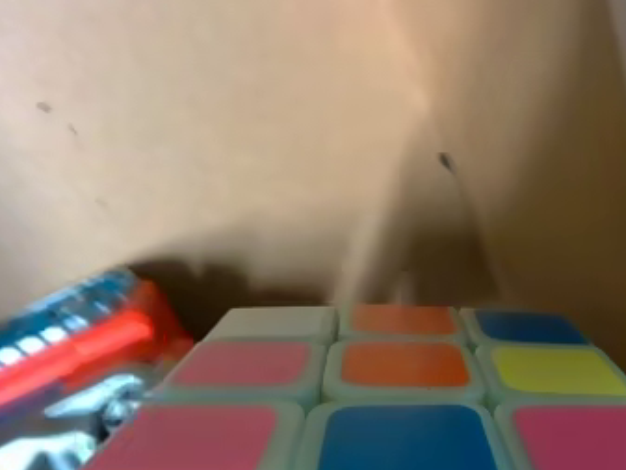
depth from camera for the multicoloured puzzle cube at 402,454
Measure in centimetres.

I'd estimate 6.0 centimetres.

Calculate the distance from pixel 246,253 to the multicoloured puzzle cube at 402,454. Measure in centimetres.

About 11.2 centimetres, straight-line.

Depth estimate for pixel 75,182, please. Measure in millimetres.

Looks like 157 millimetres.

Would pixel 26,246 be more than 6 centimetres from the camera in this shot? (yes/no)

yes

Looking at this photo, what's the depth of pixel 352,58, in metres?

Its depth is about 0.158 metres.

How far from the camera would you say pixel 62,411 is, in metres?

0.120 metres from the camera.

